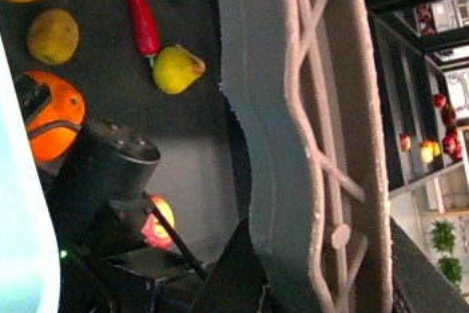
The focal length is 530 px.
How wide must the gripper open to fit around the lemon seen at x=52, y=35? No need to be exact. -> 6 cm.
